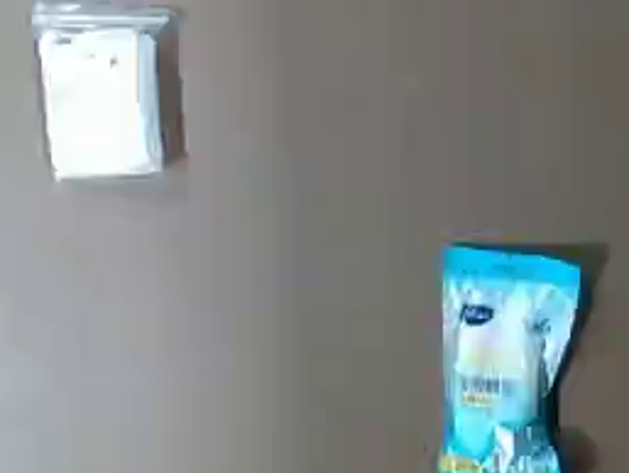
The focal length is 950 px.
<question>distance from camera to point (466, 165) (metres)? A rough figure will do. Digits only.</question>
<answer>0.63</answer>
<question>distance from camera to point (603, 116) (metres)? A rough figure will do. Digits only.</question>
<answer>0.61</answer>
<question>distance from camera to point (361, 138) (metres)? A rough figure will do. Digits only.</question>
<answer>0.64</answer>
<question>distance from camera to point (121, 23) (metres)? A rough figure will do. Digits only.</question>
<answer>0.66</answer>
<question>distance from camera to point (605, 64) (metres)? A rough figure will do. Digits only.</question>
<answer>0.60</answer>
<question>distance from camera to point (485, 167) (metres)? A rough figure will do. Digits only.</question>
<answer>0.63</answer>
